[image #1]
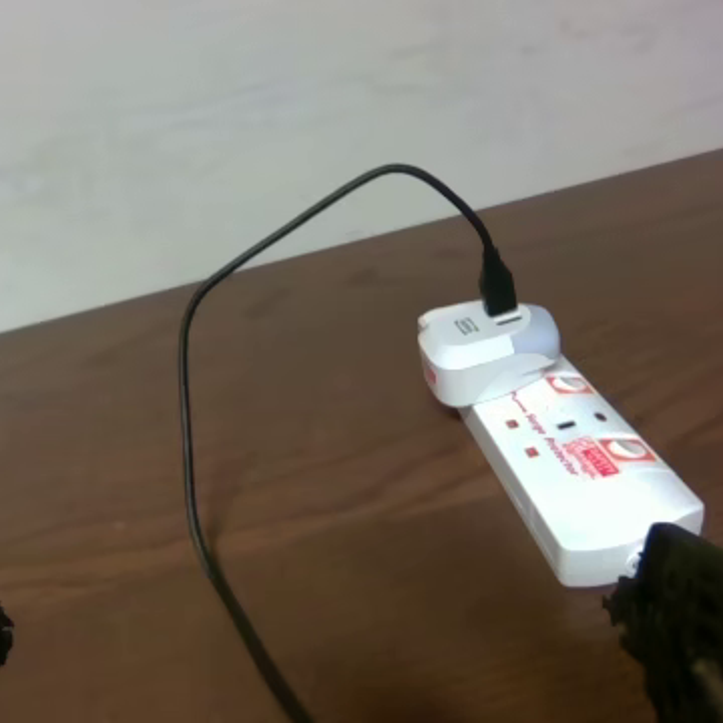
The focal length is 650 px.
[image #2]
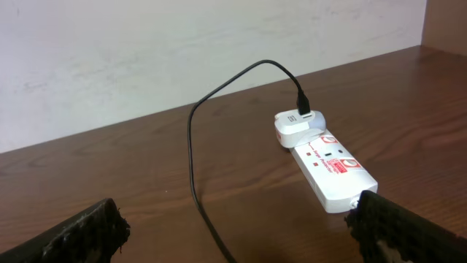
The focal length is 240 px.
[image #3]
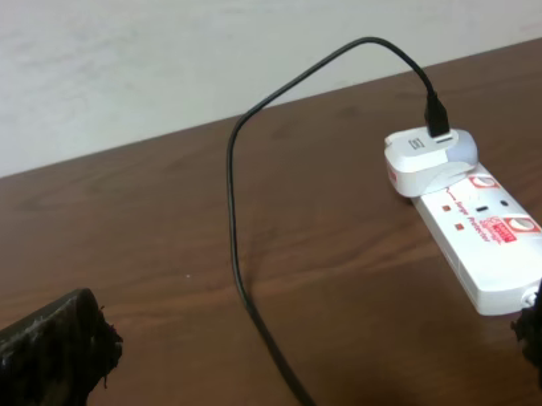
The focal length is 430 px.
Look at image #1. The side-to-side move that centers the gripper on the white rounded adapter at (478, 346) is 0.093 m to the right.
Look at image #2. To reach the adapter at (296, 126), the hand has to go right.
